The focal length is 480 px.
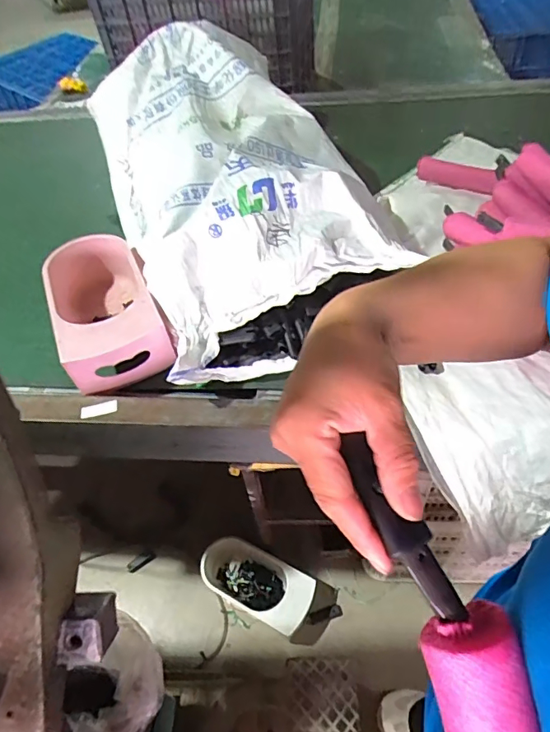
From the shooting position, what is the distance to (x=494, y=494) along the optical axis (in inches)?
22.95

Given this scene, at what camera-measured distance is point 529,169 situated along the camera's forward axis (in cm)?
78.3

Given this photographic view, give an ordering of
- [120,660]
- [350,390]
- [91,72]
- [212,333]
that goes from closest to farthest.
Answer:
[350,390] → [120,660] → [212,333] → [91,72]

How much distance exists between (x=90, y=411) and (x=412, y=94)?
1494 millimetres

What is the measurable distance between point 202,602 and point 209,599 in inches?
0.79

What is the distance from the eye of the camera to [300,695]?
101.1 cm

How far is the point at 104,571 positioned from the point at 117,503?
0.198 metres

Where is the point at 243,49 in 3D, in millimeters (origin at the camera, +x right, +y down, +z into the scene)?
(-68, -682, 1033)

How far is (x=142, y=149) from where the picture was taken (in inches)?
37.07

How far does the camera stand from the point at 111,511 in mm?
1456

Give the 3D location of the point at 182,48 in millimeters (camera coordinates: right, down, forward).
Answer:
(-183, -630, 949)

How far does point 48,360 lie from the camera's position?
773 millimetres

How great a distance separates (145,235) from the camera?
32.38 inches

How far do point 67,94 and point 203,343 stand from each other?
153.4cm

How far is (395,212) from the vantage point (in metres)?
1.009

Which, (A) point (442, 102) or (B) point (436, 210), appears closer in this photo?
(B) point (436, 210)

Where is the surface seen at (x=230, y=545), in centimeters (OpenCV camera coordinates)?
(-11.8, 48.1, 128.2)

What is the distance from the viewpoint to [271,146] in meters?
0.838

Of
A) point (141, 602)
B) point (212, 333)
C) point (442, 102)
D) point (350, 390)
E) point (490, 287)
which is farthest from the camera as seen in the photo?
point (442, 102)

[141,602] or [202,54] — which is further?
[141,602]

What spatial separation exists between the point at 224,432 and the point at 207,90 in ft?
2.336

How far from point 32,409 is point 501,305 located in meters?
0.626

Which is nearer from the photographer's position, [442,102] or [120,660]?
[120,660]
